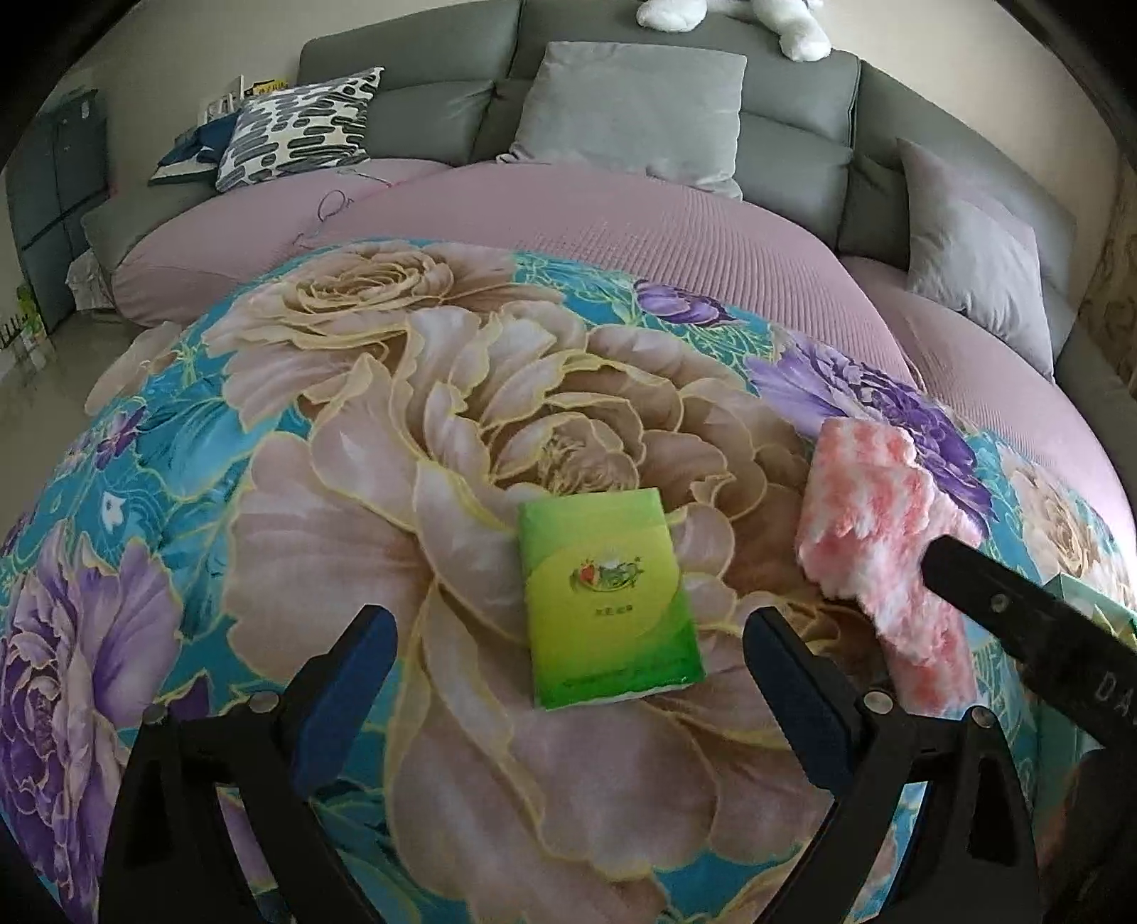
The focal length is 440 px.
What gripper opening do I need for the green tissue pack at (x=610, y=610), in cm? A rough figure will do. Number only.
4

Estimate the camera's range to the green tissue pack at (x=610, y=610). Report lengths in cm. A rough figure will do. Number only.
12

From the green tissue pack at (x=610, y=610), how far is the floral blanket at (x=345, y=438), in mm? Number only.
128

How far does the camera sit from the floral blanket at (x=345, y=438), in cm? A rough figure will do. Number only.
17

